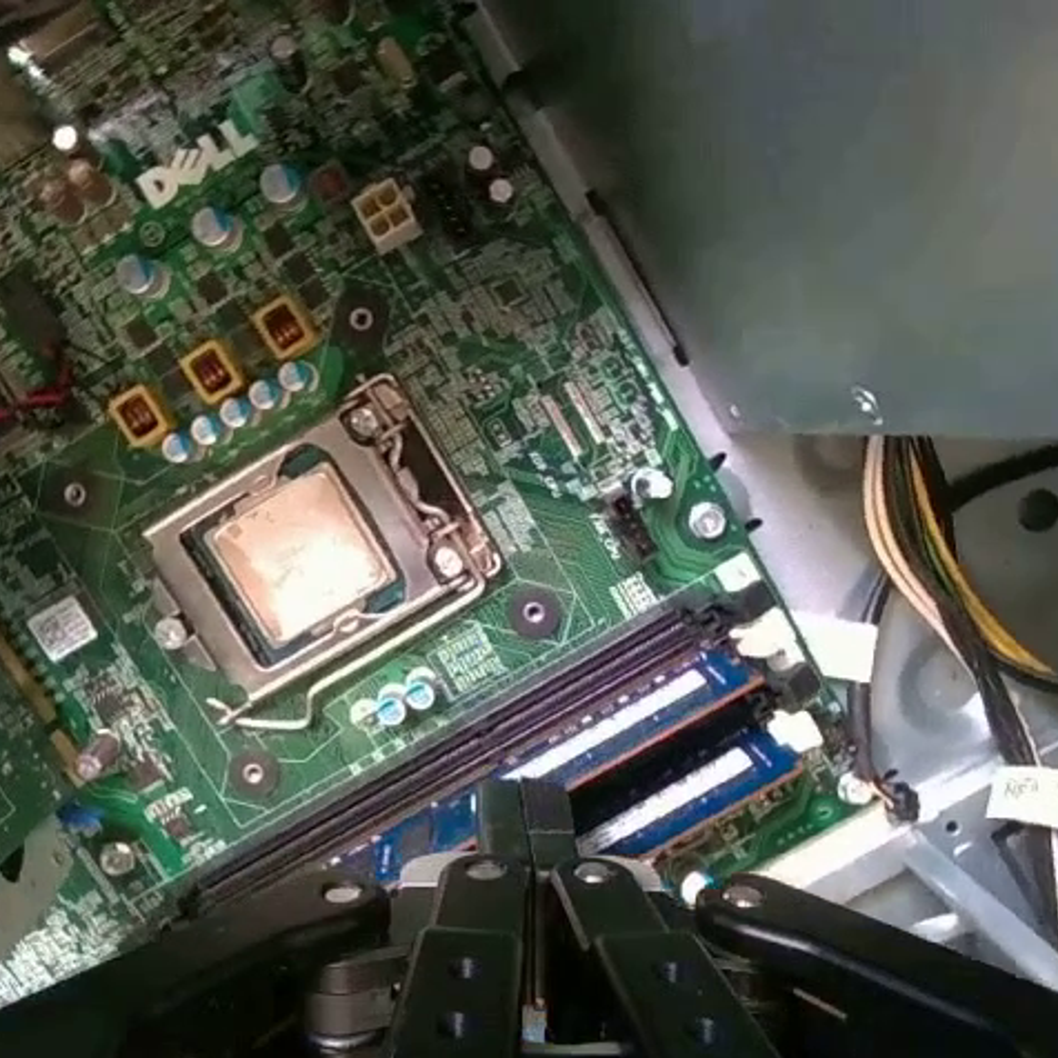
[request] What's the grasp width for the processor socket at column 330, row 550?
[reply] The width of the processor socket at column 330, row 550 is 6.7 cm.
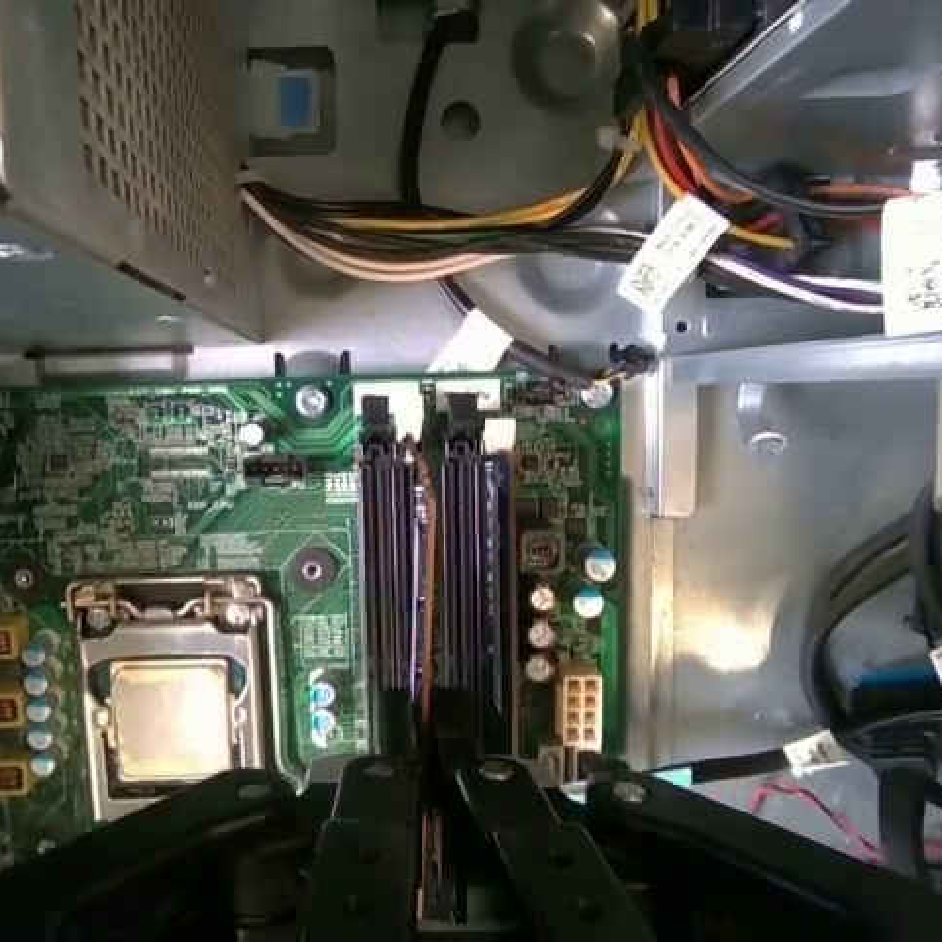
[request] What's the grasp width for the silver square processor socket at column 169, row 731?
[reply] The width of the silver square processor socket at column 169, row 731 is 3.1 cm.
